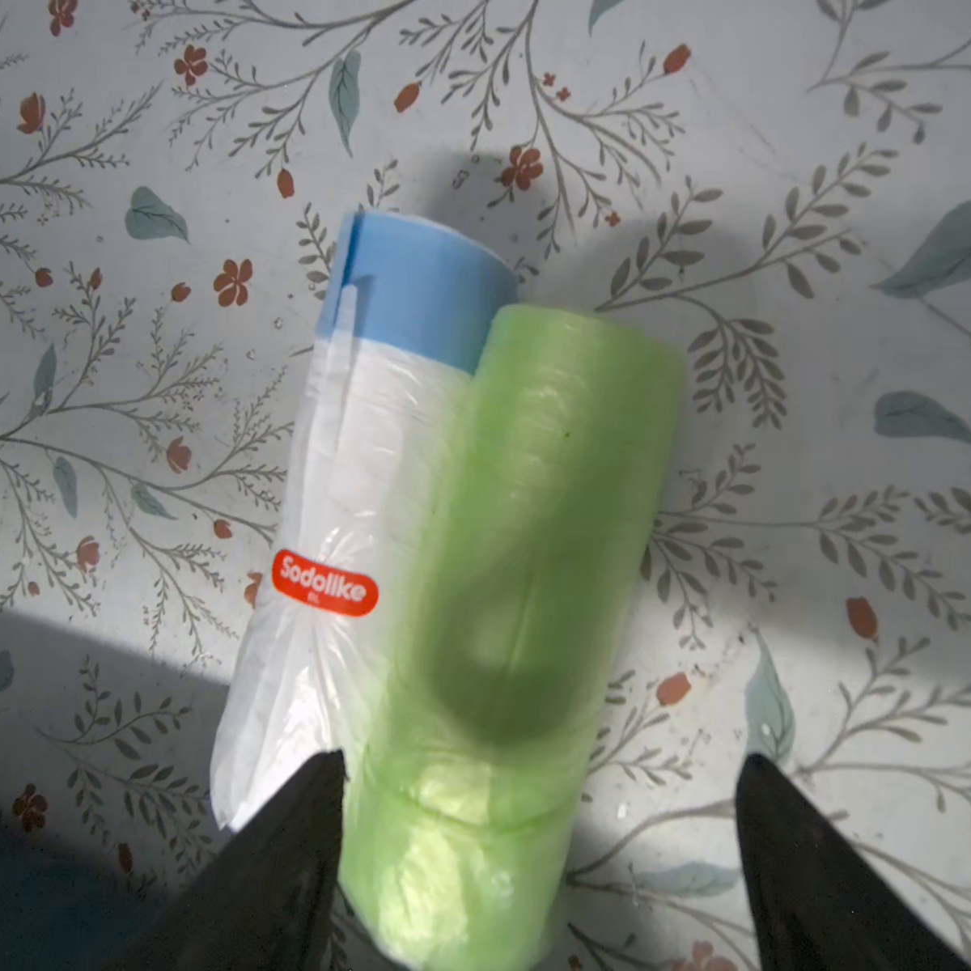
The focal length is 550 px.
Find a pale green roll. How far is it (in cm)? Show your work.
Position in the image: (462, 797)
Endpoints: (403, 618), (609, 669)
Apparent span = √((609 − 403)² + (669 − 618)²) = 212 px
Actual span ≈ 4.7 cm
Depth = focal length × actual span / apparent span = 550 × 4.7 / 212 = 12.2 cm
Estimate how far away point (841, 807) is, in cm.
13.5
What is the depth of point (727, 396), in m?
0.145
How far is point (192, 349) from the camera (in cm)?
19.4
